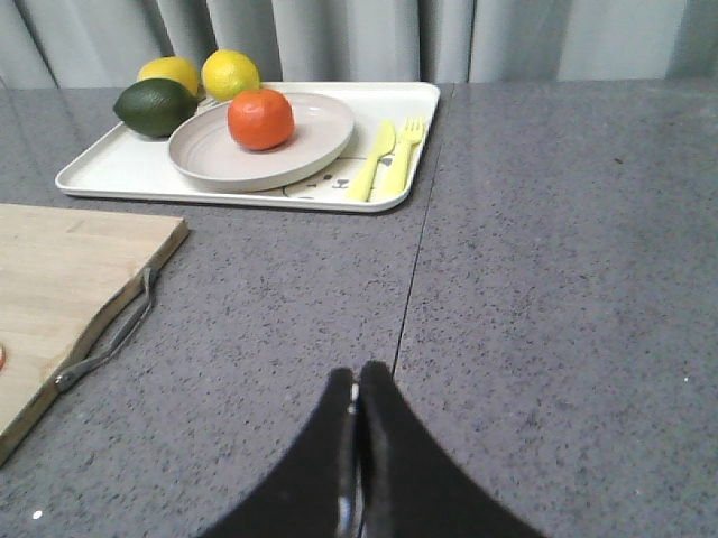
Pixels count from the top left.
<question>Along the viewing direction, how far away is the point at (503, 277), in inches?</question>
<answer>Approx. 16.3 inches</answer>
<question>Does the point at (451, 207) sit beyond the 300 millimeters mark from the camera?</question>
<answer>Yes</answer>
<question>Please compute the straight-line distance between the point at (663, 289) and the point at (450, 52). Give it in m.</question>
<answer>Approx. 0.418 meters</answer>
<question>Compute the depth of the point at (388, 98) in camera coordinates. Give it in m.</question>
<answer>Approx. 0.680 meters</answer>
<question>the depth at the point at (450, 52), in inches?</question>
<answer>Approx. 27.0 inches</answer>
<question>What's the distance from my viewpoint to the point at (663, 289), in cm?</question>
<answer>Approx. 38.8 centimeters</answer>
